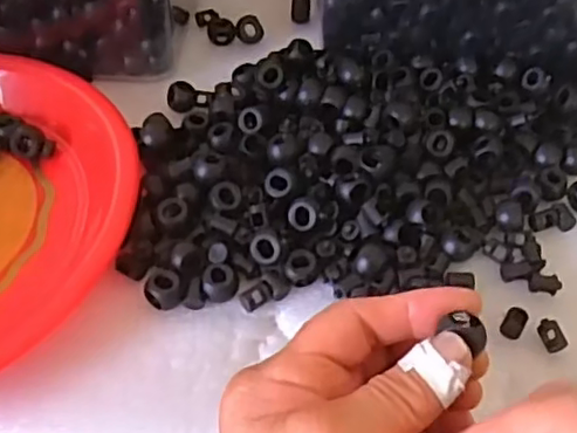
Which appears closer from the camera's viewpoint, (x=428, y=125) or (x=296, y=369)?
(x=296, y=369)

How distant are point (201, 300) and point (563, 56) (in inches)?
10.17

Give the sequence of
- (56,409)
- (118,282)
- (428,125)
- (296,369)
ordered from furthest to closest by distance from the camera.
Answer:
1. (428,125)
2. (118,282)
3. (56,409)
4. (296,369)

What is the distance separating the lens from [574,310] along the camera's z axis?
32.1 centimetres

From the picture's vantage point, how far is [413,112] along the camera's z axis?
368 mm

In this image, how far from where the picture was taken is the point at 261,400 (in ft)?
0.75

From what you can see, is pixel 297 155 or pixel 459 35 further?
pixel 459 35

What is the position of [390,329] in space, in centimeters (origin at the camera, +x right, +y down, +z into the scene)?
(3.7, 4.1, 25.6)

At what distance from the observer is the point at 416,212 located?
1.099 ft

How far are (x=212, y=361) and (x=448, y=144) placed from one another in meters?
0.16

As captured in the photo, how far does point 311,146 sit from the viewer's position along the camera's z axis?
0.36 m

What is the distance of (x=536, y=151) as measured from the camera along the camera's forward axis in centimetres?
37.7

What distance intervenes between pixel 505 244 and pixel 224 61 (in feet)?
0.72

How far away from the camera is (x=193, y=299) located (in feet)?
1.05

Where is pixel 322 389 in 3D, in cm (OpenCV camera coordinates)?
(1.1, 5.8, 23.7)

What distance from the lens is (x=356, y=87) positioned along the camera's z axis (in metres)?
0.39

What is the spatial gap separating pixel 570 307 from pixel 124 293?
20.5 cm

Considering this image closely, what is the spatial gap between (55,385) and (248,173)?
0.13 m

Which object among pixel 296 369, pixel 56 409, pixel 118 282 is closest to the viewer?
pixel 296 369

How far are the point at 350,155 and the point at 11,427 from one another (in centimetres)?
19.5

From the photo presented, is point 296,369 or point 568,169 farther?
point 568,169

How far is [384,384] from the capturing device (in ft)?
0.77

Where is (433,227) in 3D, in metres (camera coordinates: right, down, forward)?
(0.070, 0.005, 0.337)
